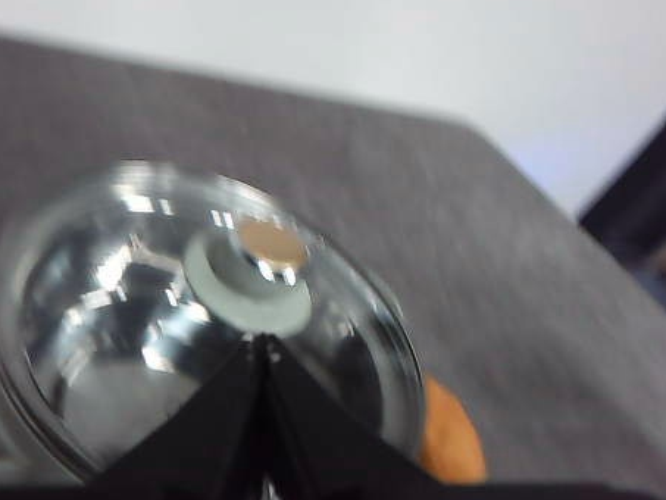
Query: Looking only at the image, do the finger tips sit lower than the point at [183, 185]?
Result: yes
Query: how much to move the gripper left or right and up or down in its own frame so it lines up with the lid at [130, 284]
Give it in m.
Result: left by 0.082 meters, down by 0.110 meters
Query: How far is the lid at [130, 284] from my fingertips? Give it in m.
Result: 0.295 meters
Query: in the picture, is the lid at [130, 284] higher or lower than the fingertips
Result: higher
